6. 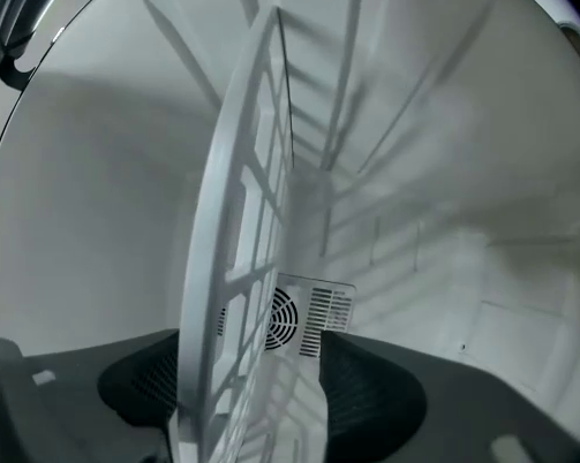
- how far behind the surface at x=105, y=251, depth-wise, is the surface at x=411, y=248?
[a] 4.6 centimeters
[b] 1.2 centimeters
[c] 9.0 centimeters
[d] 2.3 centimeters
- [c]
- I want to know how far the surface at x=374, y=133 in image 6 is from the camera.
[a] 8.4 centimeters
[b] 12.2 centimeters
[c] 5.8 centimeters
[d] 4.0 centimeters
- [b]
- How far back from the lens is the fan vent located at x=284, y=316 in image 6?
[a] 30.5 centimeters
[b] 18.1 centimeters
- [b]
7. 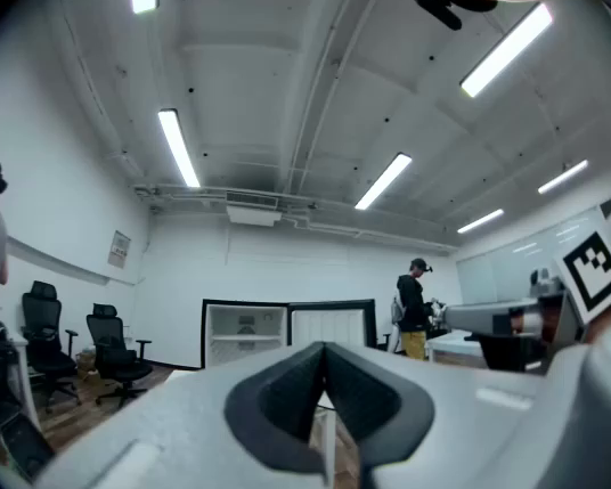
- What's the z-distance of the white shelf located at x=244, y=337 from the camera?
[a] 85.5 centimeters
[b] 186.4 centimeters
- [a]
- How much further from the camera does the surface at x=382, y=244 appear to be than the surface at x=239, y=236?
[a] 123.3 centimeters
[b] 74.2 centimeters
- [b]
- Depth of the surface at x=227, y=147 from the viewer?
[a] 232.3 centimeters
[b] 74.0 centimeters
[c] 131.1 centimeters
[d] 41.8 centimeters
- [a]
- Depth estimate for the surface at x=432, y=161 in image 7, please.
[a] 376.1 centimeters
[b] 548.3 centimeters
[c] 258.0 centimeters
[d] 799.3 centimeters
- [c]
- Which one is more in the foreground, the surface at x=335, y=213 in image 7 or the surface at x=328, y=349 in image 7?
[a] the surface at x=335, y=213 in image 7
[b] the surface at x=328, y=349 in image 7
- [b]
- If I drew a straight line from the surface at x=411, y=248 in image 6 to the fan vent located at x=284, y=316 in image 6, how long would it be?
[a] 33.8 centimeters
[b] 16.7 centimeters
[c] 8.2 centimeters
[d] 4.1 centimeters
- [b]
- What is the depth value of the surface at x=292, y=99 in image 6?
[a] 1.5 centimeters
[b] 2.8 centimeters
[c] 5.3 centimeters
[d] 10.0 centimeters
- [d]
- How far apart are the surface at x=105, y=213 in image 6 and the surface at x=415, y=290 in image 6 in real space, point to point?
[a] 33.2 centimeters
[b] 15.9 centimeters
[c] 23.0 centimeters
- [a]
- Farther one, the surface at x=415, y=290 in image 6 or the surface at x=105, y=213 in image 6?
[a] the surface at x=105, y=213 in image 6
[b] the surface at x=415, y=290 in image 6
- [b]
